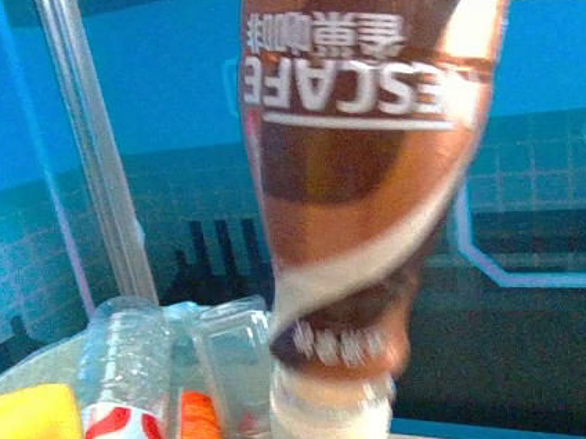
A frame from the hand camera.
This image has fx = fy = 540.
### The spot at pixel [216, 87] farther than the orange label located at [201, 435] by? Use a full sentence.
With the orange label located at [201, 435] set to zero depth, the spot at pixel [216, 87] sits at 313 mm.

### Which one is less deep in the scene, the spot at pixel [209, 122] or the spot at pixel [565, 286]? Use a full sentence.
Comparing how far the spot at pixel [209, 122] and the spot at pixel [565, 286] are from the camera, the nearer is the spot at pixel [565, 286].

### Now determine: the spot at pixel [159, 365] or the spot at pixel [557, 198], which is farther from the camera? Use a full sentence.
Checking the spot at pixel [159, 365] against the spot at pixel [557, 198], the farther from the camera turns out to be the spot at pixel [557, 198].

### The spot at pixel [512, 149] vs the spot at pixel [73, 435]: is the first one farther from the camera? Answer yes or no.
yes

